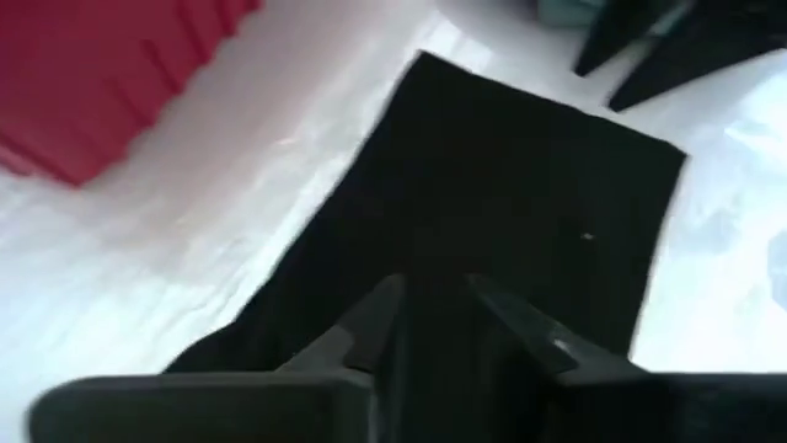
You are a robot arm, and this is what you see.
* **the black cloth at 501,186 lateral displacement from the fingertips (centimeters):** 7 right
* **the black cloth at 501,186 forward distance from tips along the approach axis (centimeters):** 19
